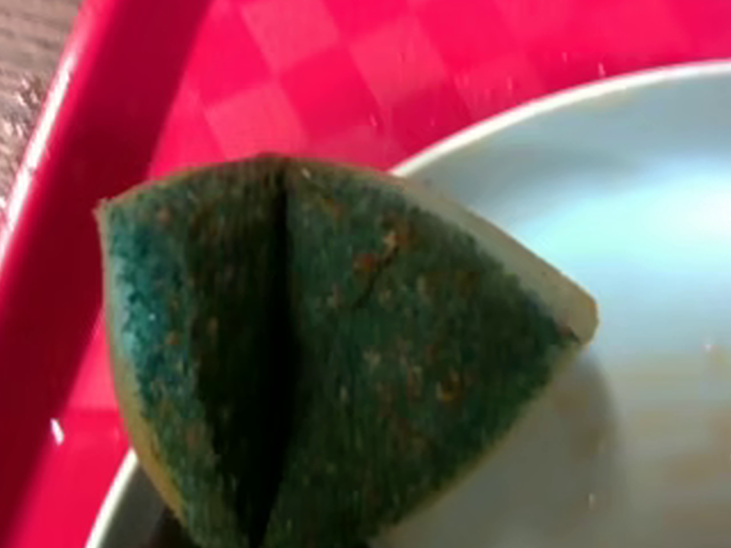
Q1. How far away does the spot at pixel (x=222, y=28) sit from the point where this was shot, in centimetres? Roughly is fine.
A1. Approximately 11 cm.

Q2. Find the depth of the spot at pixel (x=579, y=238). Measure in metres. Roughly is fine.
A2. Approximately 0.11 m.

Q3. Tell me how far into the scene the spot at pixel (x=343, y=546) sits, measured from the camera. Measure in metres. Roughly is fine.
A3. Approximately 0.07 m.

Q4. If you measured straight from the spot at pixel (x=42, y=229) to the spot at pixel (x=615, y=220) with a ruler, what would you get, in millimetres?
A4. Approximately 83 mm.

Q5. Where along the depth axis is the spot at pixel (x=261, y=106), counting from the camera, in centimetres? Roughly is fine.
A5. Approximately 11 cm.

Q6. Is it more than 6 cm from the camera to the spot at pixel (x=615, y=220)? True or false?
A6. True.

